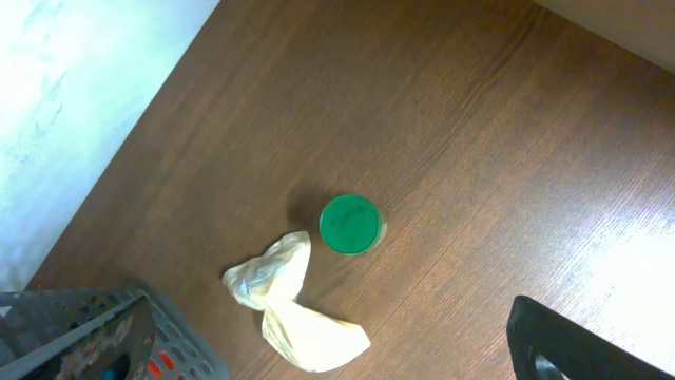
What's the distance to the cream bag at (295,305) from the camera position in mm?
399 mm

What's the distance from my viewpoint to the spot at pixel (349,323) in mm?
414 mm

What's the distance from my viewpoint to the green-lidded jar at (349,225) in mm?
370 mm

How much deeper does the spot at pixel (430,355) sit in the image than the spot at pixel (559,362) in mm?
342 mm

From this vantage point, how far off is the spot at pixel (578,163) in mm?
396 mm

